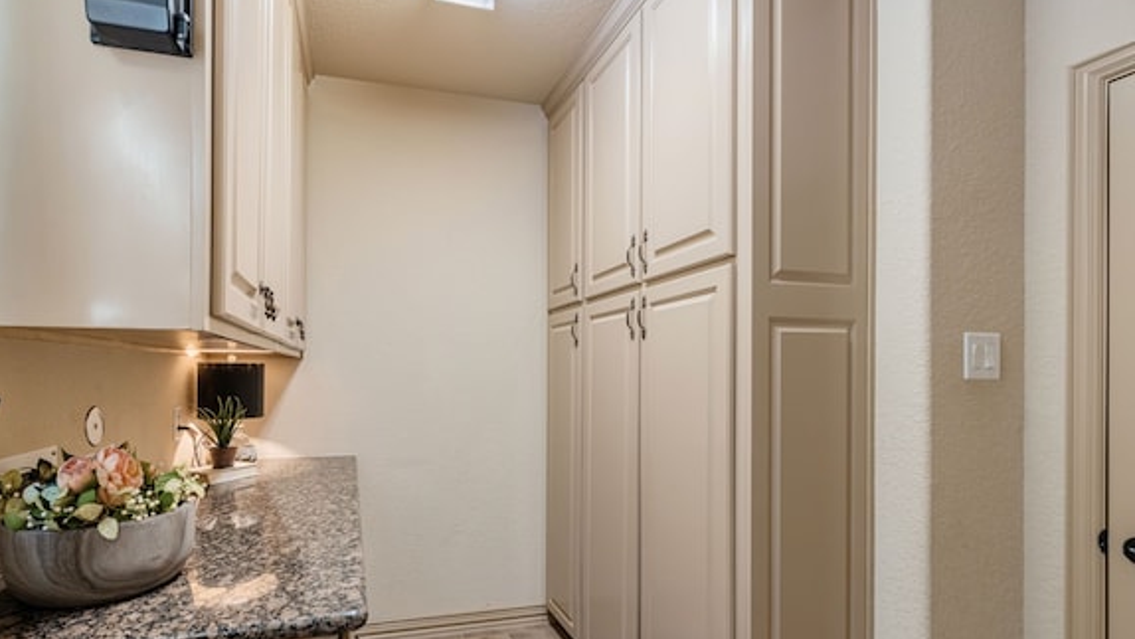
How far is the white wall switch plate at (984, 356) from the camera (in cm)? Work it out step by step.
Edge pixels: (982, 331), (982, 381)
Physical span: about 11.2 cm
Span in the image = 381 - 331 = 50 px
Focal length: about 550 px
Distance from the camera = focal length * physical span / span in the image = 550 * 11.2 / 50 = 123.2 cm
